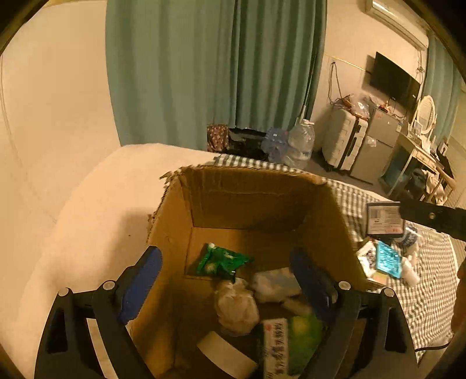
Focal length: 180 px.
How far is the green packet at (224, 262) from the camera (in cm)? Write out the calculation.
Physical size: about 4.6 cm
Edges: (219, 277), (229, 249)
Apparent size = sqrt((229 - 219)^2 + (277 - 249)^2) = 30 px
Distance = focal length * physical size / apparent size = 180 * 4.6 / 30 = 27.6 cm
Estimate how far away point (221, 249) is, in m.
0.273
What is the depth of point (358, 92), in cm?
119.4
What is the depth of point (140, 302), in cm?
7.1
